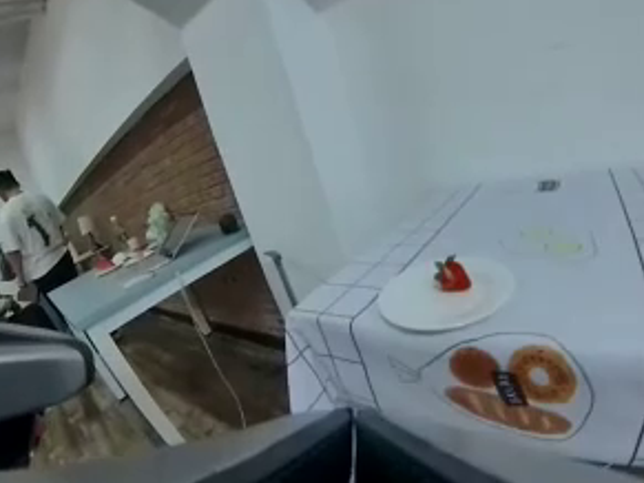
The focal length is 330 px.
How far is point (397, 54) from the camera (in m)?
0.717
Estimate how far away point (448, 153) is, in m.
0.766
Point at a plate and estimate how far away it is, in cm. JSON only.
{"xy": [410, 304], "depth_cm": 36.6}
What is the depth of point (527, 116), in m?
0.631
